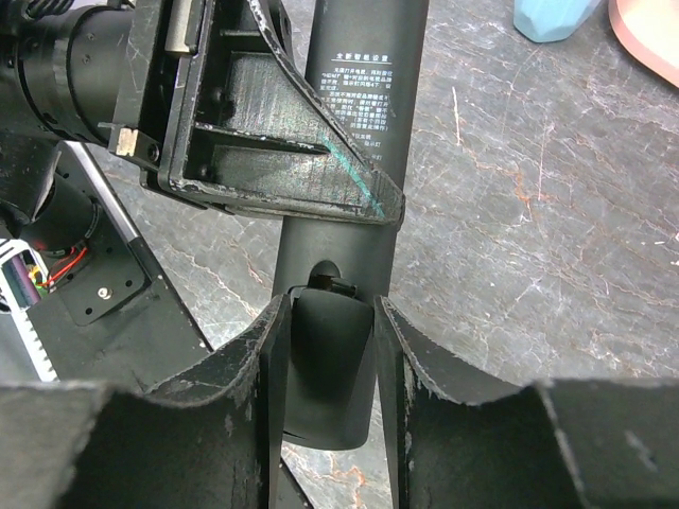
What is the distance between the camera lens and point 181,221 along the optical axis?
15.32 inches

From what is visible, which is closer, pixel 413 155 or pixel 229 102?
pixel 229 102

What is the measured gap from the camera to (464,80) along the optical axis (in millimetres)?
419

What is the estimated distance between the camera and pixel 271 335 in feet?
0.35

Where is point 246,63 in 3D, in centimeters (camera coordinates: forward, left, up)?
(14.5, 3.2, 6.7)

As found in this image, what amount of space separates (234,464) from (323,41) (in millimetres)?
134

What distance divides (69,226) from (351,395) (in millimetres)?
324

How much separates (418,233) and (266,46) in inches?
9.92

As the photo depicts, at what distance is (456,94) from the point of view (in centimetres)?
41.3

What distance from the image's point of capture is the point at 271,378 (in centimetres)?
9.8

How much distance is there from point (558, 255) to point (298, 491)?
0.28m

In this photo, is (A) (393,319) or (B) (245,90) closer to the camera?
(A) (393,319)

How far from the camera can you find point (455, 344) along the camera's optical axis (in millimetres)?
333

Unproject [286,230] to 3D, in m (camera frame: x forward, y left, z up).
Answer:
(0.149, 0.018, 0.009)

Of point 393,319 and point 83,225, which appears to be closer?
point 393,319

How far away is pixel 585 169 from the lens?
376 millimetres

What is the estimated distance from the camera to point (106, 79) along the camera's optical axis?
161 mm
